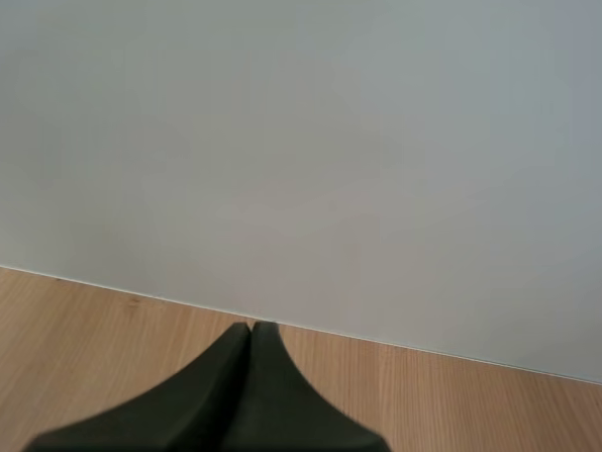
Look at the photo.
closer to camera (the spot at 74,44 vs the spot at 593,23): The spot at 593,23.
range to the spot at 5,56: 194 mm.
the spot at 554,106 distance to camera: 179 mm.
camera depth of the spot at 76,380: 282 mm.
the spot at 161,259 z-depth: 300 mm.
